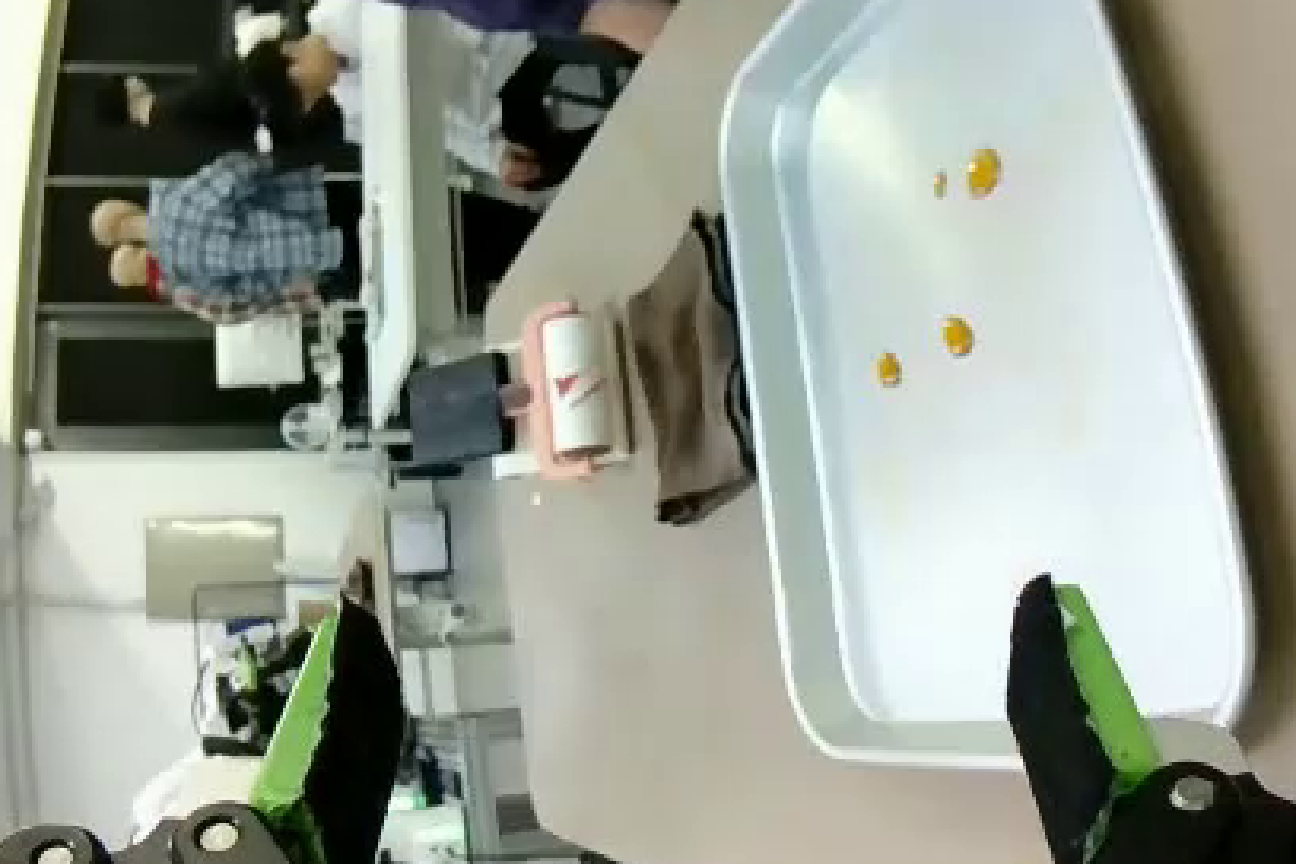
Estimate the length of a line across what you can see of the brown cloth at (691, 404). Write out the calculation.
Real size ≈ 16.7 cm
Endpoints: (671, 256), (706, 511)
Apparent size = √((706 − 671)² + (511 − 256)²) = 257 px
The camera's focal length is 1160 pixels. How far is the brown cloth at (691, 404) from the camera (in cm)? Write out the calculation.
Distance = focal length × real size / apparent size = 1160 × 16.7 / 257 = 75.4 cm
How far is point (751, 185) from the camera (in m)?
0.630
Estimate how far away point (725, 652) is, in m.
0.705
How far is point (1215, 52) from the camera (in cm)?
33.6
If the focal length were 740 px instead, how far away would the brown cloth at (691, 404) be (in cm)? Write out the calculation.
Distance = focal length × real size / apparent size = 740 × 16.7 / 257 = 48.1 cm
